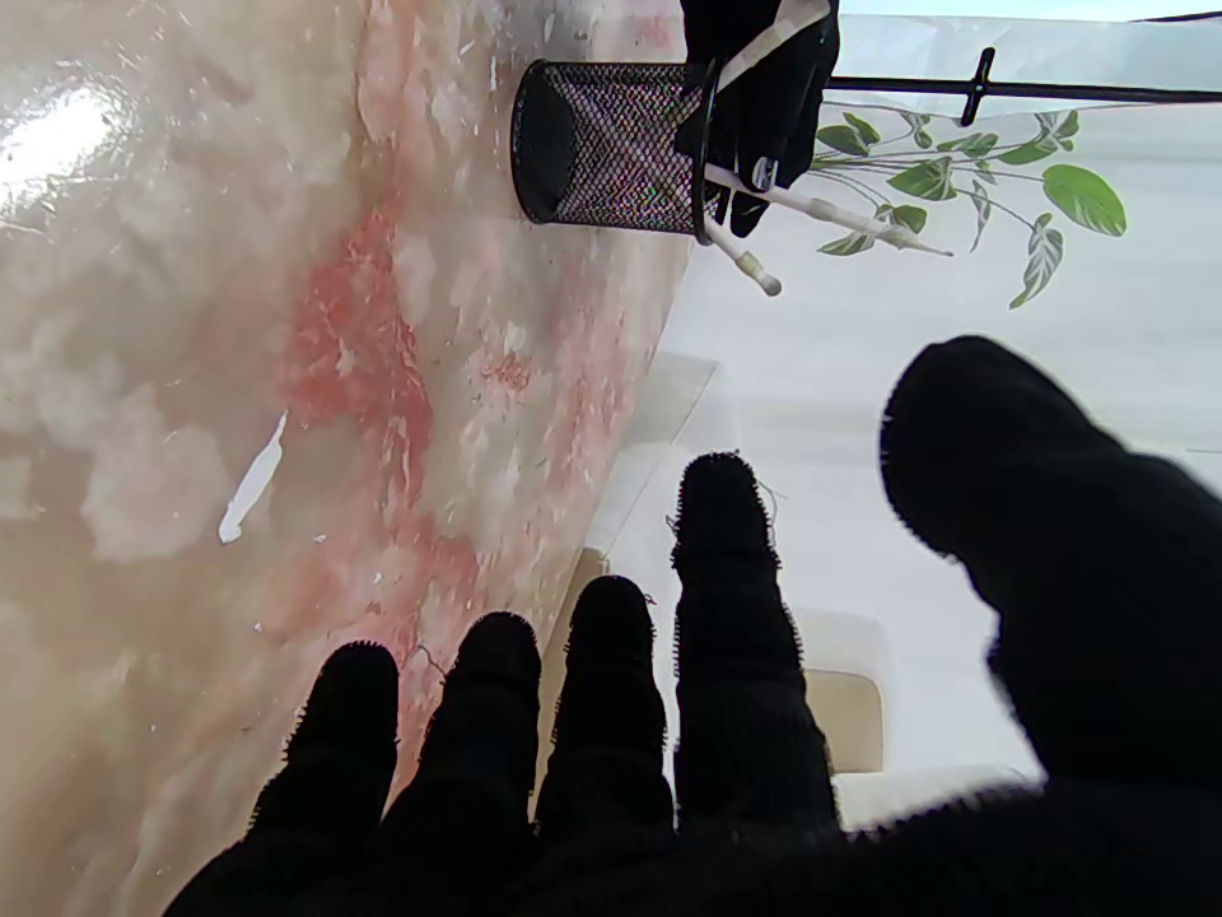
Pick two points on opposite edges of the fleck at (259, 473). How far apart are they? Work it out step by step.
Real size ≈ 4.3 cm
Opposite edges: (221, 542), (286, 425)
Apparent size = √((286 − 221)² + (542 − 425)²) = 134 px
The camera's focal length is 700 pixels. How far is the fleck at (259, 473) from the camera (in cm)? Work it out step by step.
Depth = focal length × real size ÷ apparent size = 700 × 4.3 ÷ 134 = 22.5 cm
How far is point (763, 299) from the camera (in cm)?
77.8
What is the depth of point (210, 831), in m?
0.241
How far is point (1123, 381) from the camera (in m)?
0.688
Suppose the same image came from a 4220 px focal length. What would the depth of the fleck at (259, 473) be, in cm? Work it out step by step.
Depth = focal length × real size ÷ apparent size = 4220 × 4.3 ÷ 134 = 135.4 cm
